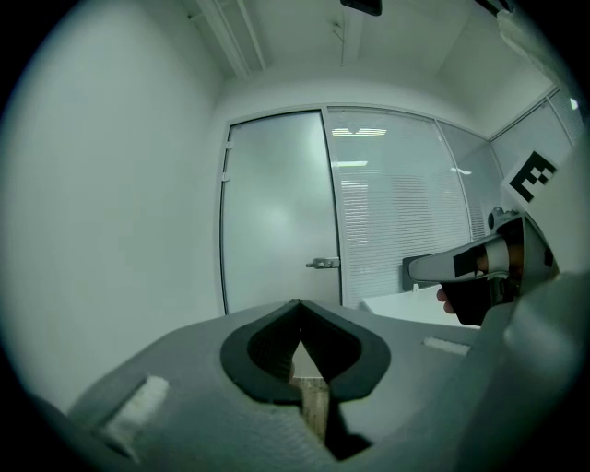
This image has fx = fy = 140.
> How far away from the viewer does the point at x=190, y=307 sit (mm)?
about 805 millimeters
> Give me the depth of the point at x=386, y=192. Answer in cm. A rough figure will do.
about 87 centimeters
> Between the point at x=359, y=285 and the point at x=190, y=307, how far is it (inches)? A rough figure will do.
about 48 inches
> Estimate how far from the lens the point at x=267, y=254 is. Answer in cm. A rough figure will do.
about 93 centimeters
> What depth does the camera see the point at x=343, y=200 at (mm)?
about 894 millimeters
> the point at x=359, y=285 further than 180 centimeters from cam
no
